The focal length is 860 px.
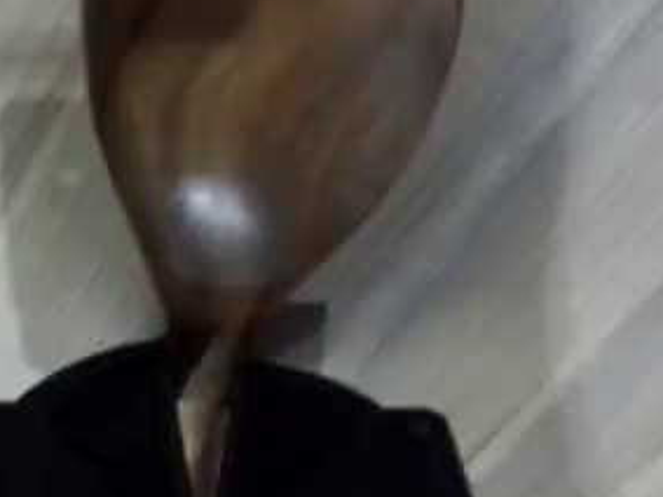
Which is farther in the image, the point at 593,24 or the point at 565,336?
the point at 565,336

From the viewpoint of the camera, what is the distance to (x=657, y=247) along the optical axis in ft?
0.697

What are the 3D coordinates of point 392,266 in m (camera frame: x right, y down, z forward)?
(0.013, 0.004, 0.203)

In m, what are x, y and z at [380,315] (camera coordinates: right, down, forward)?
(0.011, 0.016, 0.208)

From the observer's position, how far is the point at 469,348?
0.217 m

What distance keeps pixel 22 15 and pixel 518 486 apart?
17.6cm

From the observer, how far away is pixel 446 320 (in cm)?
21.2

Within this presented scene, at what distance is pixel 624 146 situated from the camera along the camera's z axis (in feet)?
0.651

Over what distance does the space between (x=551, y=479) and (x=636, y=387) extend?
34 mm

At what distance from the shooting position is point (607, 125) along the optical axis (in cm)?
19.5

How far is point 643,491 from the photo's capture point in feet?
0.824

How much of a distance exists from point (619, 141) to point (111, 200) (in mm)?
110

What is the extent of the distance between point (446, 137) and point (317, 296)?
4.6 cm

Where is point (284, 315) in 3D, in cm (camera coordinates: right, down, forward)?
(-1.1, 1.6, 20.4)

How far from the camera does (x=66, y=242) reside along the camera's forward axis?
184 mm

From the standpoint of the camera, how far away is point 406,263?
0.203 m

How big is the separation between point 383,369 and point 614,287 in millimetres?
57

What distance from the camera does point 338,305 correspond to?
0.205 m
